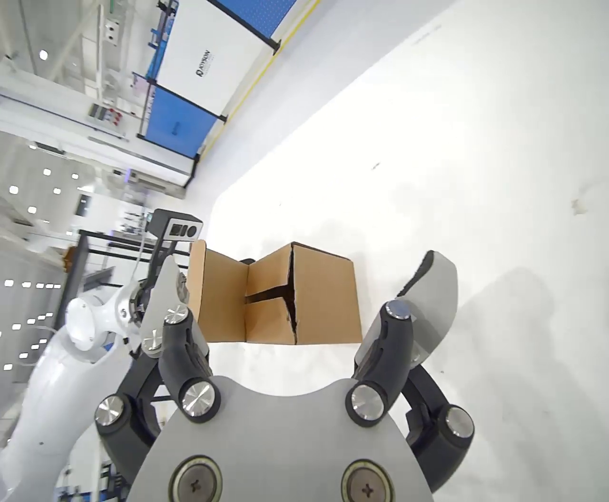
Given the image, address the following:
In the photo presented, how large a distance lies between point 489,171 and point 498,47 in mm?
111

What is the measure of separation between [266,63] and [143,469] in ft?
10.50

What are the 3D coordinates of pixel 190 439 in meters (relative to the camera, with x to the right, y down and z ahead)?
(-0.022, 0.043, 0.049)

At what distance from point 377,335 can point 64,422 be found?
0.44m

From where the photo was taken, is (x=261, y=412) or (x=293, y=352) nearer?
(x=261, y=412)

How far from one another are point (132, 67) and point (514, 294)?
4.63 m

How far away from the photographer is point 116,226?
3.88 meters

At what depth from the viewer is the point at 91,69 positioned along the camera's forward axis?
3209 millimetres

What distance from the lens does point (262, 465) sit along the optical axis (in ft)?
0.15

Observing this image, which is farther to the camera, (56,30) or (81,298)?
(56,30)

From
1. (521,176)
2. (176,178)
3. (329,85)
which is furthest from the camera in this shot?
(176,178)

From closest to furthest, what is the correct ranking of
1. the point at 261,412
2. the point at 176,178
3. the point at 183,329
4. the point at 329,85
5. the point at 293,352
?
the point at 261,412 → the point at 183,329 → the point at 293,352 → the point at 329,85 → the point at 176,178

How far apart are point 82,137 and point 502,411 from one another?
417.6cm

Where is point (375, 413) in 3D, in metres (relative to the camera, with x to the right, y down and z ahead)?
(0.020, 0.040, 0.052)

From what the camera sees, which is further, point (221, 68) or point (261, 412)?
point (221, 68)

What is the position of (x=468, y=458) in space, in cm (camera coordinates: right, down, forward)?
(11.5, 13.6, 12.9)

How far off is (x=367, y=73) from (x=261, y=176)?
0.27 m

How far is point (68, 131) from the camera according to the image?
274.2cm

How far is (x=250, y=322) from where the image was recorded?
0.23 m

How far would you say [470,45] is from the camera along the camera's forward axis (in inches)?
7.15

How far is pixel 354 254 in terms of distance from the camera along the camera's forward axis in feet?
0.80

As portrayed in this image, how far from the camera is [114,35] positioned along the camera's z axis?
107.80 inches

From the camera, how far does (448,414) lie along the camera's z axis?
65 mm
